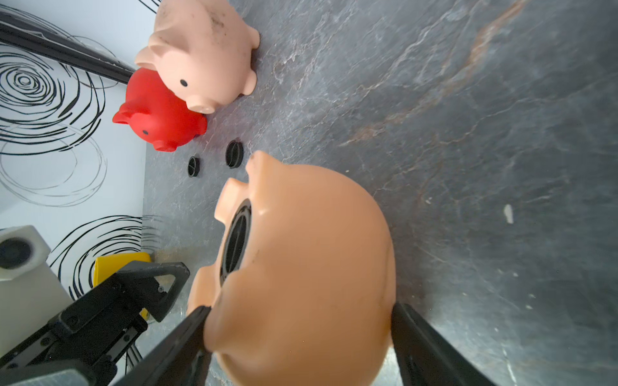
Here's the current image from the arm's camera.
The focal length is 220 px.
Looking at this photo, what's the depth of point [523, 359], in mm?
about 103mm
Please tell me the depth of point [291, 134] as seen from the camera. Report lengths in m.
about 0.223m
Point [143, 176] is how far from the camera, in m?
about 0.683m
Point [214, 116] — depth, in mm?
about 348mm
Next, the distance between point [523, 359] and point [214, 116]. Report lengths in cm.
about 39.6cm
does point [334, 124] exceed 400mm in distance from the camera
no
